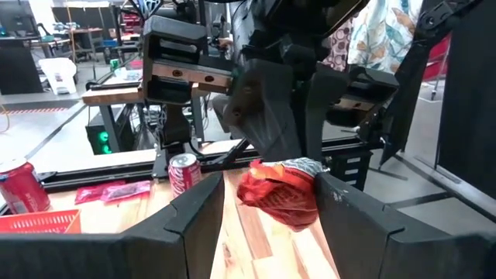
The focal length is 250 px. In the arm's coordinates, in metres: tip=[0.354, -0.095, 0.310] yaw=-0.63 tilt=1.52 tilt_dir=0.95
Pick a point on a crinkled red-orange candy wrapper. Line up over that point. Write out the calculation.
Crinkled red-orange candy wrapper: pixel (280, 190)
Spot straight below the gripper: (272, 203)
Error right in the image ≈ 0.004 m
Error up in the image ≈ 0.003 m
Image right, in the arm's axes = (cos(yaw), sin(yaw)) = (cos(-0.63), sin(-0.63)) = (0.808, -0.589)
Image up, in the arm's axes = (-sin(yaw), cos(yaw)) = (0.589, 0.808)
Move = error right × image right + error up × image up = 0.004 × (0.808, -0.589) + 0.003 × (0.589, 0.808) = (0.005, 0.000) m
New position = tip + move = (0.354, -0.095) + (0.005, 0.000) = (0.359, -0.095) m
Length of the move = √(0.005² + 0.000²) = 0.005 m
Lined up to begin with (within 0.02 m)? 0.005 < 0.02, so yes
